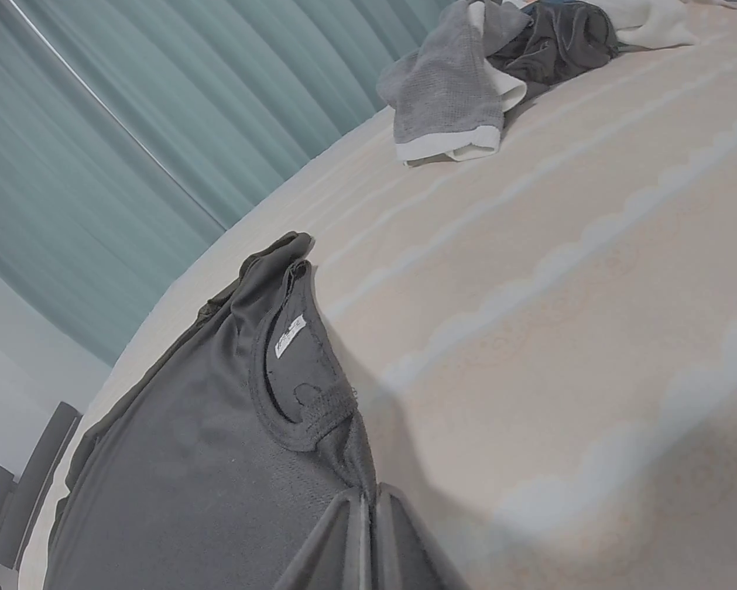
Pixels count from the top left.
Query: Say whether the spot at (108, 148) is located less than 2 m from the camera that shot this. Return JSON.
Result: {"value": true}
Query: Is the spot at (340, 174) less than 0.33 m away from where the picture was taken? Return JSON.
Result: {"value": false}
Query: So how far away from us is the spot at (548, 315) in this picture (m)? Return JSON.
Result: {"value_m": 0.104}
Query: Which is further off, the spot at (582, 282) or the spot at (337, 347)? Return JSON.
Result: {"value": "spot at (337, 347)"}
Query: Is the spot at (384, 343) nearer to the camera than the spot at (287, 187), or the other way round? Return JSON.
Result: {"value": "spot at (384, 343)"}
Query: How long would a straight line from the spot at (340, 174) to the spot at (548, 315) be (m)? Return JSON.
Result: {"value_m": 0.477}
